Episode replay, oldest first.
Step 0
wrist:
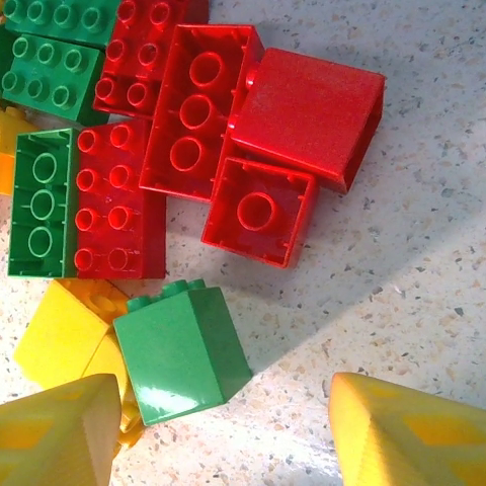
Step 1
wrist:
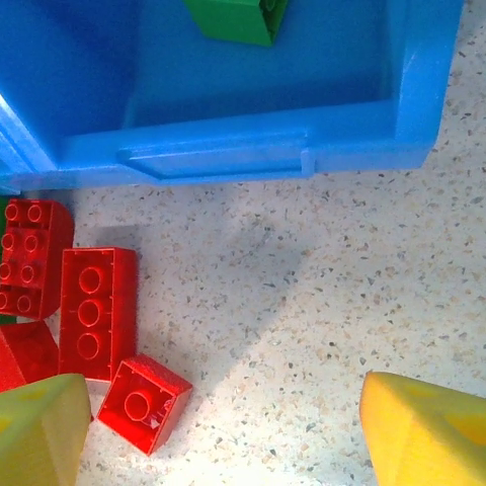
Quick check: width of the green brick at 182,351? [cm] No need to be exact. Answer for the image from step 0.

About 4 centimetres, judging by the image.

